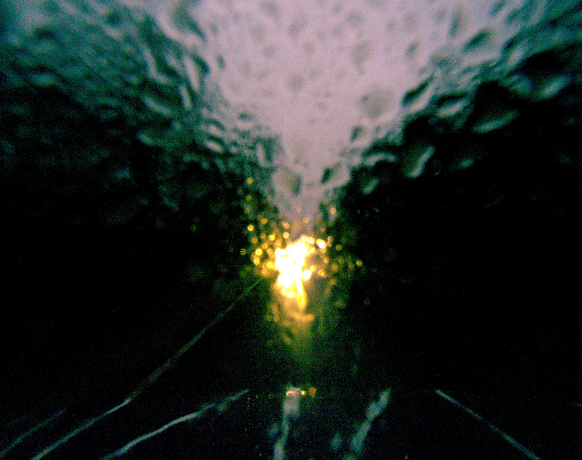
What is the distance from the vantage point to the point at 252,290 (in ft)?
36.4

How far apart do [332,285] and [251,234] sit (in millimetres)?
43466

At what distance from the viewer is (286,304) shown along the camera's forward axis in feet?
26.2

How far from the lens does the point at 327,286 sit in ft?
36.8

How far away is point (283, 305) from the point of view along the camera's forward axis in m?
8.00

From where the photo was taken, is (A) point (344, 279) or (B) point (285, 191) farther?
(B) point (285, 191)

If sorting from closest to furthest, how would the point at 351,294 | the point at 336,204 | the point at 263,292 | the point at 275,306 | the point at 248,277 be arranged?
the point at 275,306, the point at 351,294, the point at 263,292, the point at 248,277, the point at 336,204

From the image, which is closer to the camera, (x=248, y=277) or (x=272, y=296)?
(x=272, y=296)

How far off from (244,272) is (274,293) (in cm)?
143

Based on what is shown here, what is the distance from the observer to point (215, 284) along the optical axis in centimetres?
941

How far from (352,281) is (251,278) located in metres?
5.87

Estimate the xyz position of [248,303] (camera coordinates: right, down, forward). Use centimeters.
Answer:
(-131, 225, 844)

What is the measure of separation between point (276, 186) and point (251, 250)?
21.4 metres

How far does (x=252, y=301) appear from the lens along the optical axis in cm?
862

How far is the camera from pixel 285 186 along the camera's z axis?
36.6 meters

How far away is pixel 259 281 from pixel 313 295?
16.8 ft

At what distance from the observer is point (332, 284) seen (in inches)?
463

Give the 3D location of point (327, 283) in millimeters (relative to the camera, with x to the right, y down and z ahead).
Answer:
(1576, 2341, 12011)

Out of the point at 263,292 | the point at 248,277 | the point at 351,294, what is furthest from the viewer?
the point at 248,277

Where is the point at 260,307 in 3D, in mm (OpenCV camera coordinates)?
(-876, 2192, 7830)

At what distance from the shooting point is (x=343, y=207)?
70.6m

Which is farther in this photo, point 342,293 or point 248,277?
point 248,277

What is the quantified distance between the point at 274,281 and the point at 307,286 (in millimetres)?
2685
